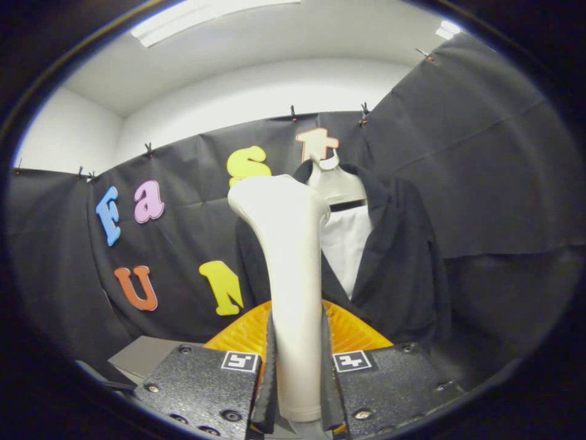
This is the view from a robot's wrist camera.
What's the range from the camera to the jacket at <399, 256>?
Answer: 31.5 cm.
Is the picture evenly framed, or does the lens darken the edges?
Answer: Dark, rounded edges from a wide-angle lens.
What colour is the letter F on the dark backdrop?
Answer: The letter F is blue.
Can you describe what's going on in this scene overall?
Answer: A gripper holds a long, pale object upright in front of a dark jacket with a white panel at its front. Behind it, black fabric is clipped up as a backdrop and decorated with colourful letters. A white wall and ceiling with lights show above the fabric.
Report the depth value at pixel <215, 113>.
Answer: 84.5 cm.
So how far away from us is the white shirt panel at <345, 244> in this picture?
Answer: 32.8 cm.
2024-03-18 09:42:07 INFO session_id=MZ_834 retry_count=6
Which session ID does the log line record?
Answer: The session ID recorded is MZ_834.
